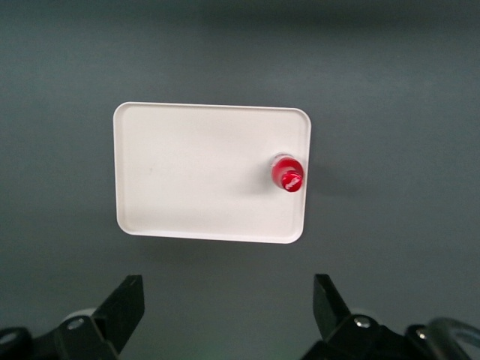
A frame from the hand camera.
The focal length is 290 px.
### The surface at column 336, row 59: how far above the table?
0.000 m

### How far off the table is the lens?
0.569 m

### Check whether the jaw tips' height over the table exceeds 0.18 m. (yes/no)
yes

